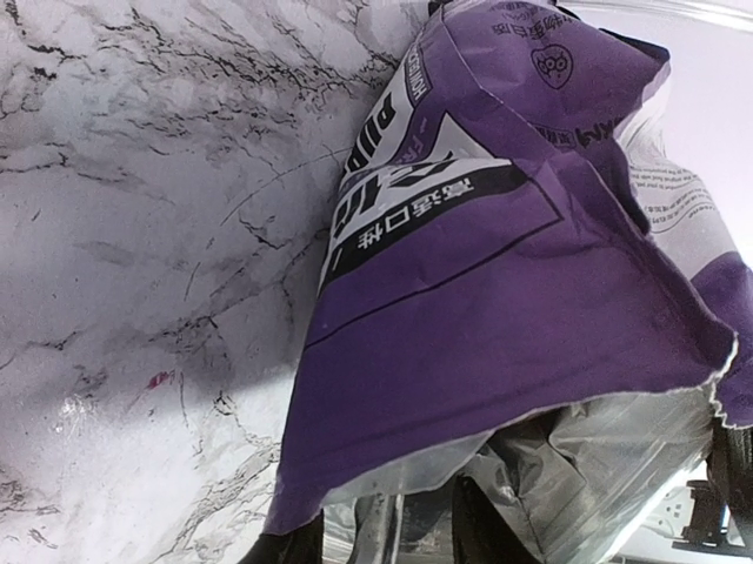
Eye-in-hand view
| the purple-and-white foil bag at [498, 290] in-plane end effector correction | Right 2 centimetres, then up 6 centimetres |
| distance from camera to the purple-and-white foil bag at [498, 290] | 8 centimetres |
